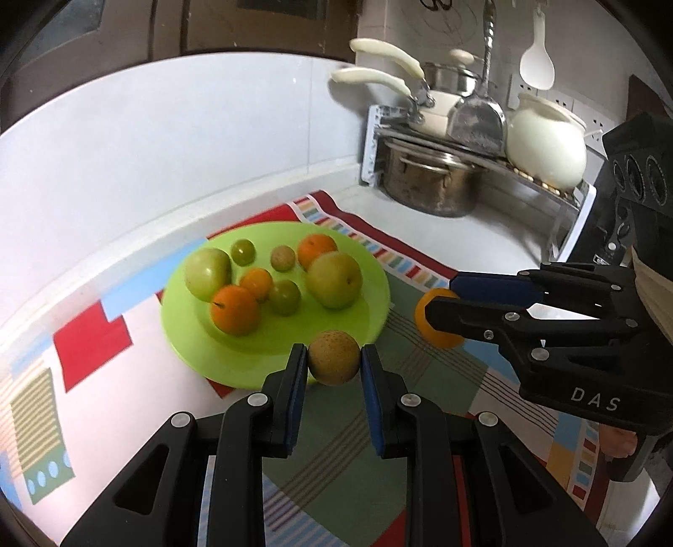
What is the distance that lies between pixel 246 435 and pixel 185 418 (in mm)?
23

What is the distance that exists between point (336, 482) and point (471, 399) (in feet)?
0.409

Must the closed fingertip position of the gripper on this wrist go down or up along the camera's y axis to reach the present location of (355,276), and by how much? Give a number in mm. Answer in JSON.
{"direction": "up", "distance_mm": 43}

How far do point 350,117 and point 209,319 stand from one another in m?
0.407

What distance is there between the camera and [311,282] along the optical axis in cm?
21.8

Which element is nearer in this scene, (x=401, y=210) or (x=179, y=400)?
(x=179, y=400)

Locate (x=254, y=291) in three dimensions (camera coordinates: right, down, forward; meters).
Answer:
(-0.070, 0.005, 0.221)

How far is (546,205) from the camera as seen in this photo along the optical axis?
407mm

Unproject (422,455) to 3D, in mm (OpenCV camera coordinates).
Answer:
(24, 45, 55)

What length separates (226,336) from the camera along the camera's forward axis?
8.04 inches

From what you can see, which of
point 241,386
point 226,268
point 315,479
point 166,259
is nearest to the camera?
point 315,479

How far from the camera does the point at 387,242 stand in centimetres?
33.7

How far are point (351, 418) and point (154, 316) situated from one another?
212 millimetres

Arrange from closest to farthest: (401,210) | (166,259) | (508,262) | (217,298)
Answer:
(217,298)
(166,259)
(508,262)
(401,210)

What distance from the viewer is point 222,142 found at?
0.264 metres

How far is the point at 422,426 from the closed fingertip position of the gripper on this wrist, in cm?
7.1

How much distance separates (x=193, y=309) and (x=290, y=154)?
0.887ft

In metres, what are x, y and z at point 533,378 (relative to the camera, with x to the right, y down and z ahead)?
(0.065, 0.030, 0.061)

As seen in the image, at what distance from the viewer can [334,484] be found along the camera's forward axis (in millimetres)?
130

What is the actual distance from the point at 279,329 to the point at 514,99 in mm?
621

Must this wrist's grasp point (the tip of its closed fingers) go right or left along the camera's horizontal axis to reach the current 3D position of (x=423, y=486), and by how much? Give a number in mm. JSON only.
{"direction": "right", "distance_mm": 21}

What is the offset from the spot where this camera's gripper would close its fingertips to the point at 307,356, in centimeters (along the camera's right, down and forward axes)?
(-1.2, -0.2, -1.3)

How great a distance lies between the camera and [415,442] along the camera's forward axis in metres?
0.061

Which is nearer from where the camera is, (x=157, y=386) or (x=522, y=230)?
(x=157, y=386)

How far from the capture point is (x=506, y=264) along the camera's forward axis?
32.9 centimetres

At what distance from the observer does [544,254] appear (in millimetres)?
371

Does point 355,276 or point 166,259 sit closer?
point 355,276
